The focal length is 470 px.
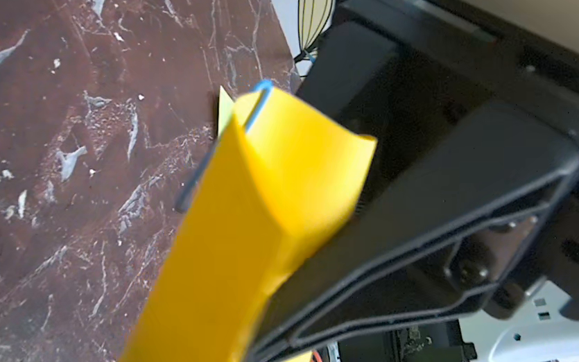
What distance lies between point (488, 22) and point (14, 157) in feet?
0.634

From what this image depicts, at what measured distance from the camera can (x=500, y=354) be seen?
45.8 cm

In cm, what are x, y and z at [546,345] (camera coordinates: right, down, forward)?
(20.1, 12.2, 44.5)

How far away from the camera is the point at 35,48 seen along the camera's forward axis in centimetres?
21.8

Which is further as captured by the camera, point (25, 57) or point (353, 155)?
point (25, 57)

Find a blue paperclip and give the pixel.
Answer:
(263, 89)

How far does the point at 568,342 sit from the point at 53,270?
407 mm

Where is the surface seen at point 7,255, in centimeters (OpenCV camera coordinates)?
(-12.4, 3.1, 18.7)

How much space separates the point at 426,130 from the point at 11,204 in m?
0.173

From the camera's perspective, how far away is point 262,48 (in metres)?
0.557

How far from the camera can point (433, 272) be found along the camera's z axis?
140mm

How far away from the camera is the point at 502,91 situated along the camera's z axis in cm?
12.0

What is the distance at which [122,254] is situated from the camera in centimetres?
26.0

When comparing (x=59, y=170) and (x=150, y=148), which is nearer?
(x=59, y=170)

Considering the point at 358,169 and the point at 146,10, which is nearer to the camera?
the point at 358,169

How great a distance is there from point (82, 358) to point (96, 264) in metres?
0.043

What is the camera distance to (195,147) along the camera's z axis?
362 millimetres

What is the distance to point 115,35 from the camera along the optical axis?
0.286 meters
